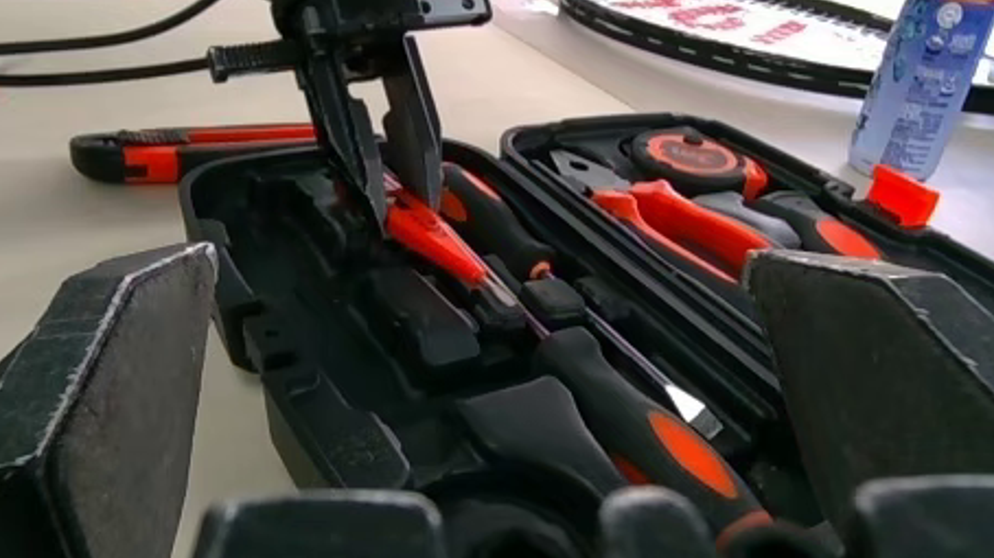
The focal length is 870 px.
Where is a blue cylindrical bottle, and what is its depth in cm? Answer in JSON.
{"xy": [933, 53], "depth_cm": 43.9}
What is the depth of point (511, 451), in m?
0.234
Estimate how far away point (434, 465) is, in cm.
23.2
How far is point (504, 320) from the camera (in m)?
0.281
